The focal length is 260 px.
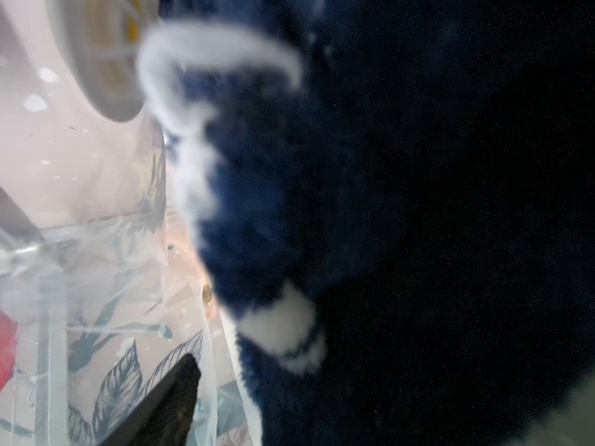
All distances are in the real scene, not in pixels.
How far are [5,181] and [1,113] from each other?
16.4 centimetres

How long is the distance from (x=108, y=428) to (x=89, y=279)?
31.7 cm

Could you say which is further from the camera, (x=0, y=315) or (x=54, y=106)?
(x=0, y=315)

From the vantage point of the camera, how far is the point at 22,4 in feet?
1.069

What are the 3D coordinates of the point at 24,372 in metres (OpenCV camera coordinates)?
(-0.578, 0.295, 0.530)

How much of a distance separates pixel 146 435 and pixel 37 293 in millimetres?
793

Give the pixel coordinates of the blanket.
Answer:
(437, 229)

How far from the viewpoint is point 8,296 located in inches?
22.66

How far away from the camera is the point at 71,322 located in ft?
1.937

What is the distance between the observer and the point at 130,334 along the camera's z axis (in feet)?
2.021

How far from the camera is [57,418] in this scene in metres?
0.488

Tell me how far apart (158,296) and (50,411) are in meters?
0.266

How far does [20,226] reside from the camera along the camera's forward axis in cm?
58.4

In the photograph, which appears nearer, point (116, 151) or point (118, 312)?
point (116, 151)

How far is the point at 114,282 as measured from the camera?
2.144 feet

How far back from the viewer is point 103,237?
69.1 cm

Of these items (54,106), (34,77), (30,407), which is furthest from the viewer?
(30,407)

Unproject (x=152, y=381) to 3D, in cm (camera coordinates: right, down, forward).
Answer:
(-33.5, 33.8, 58.8)
